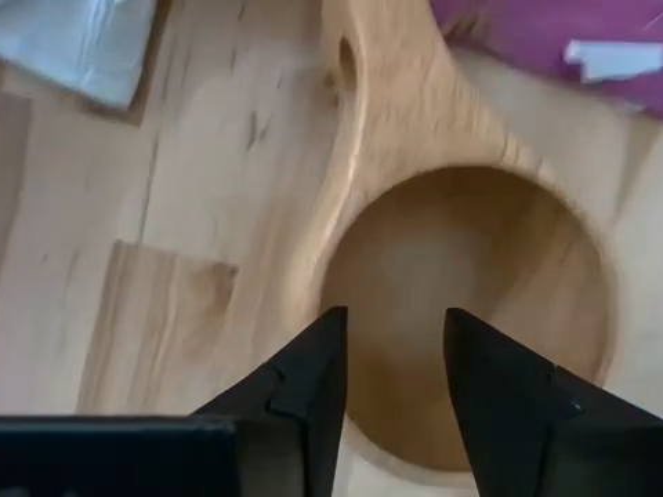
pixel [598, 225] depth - 7.2 inches
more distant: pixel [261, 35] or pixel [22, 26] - pixel [261, 35]
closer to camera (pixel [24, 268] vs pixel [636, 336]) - pixel [24, 268]
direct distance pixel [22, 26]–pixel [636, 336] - 9.9 inches
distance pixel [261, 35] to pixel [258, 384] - 5.3 inches
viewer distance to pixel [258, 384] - 2.7 inches
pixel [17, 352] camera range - 6.1 inches
